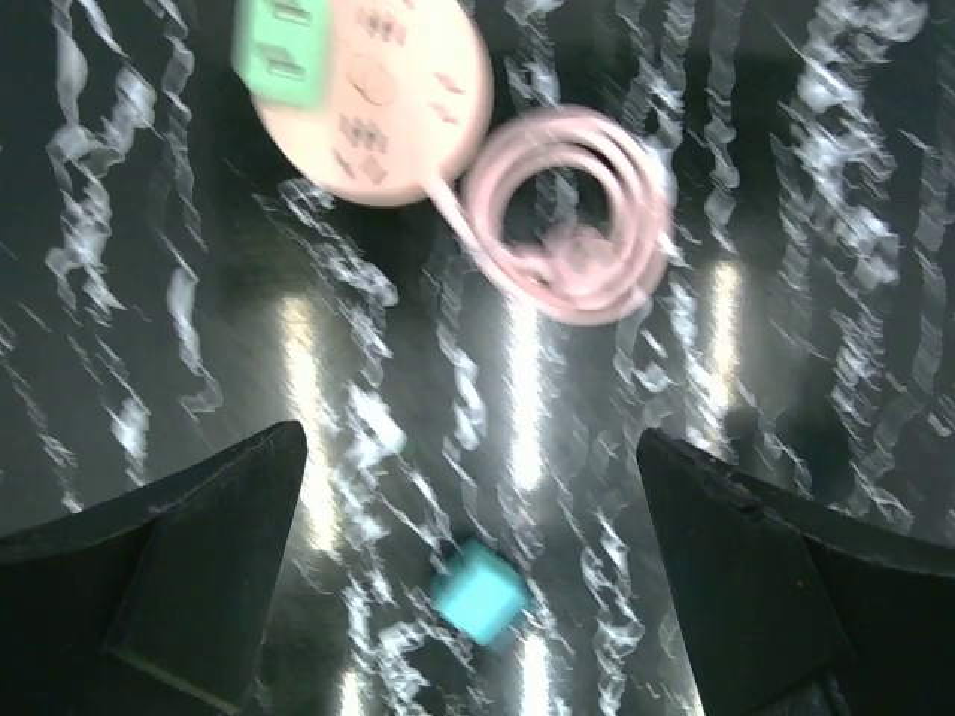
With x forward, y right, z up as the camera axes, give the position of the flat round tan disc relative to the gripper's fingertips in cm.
(9.9, -4.4, 13.5)
